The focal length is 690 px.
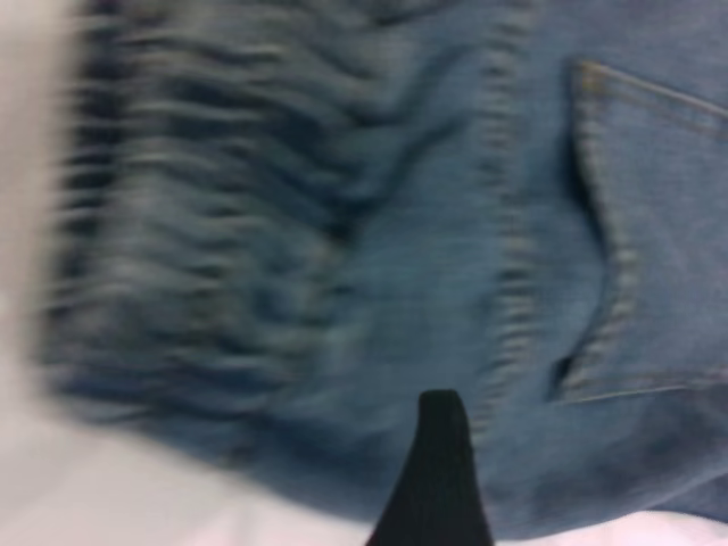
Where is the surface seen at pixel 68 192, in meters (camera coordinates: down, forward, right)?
(-0.018, 0.143, -0.062)

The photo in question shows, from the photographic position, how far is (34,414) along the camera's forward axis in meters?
0.14

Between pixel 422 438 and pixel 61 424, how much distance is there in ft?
0.26

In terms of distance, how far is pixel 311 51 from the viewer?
172mm

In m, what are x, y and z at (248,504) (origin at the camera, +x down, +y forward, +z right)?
(0.052, 0.164, -0.029)

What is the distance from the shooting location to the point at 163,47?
0.499ft

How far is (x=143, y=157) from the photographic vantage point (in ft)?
0.49

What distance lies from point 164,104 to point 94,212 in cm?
2.8

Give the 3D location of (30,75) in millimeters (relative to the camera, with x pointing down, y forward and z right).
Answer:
(-40, 138, -67)

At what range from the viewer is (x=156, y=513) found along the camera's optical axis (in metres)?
0.15

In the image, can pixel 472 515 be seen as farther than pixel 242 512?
No

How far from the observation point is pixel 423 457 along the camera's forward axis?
0.331 feet

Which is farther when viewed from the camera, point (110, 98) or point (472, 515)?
point (110, 98)

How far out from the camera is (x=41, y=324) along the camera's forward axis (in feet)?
0.46

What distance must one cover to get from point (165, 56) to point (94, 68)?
1.5 cm

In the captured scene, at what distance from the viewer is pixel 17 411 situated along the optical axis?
0.450 ft

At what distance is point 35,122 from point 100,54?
0.02m

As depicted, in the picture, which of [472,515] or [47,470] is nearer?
[472,515]

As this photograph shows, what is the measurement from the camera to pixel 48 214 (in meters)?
0.14
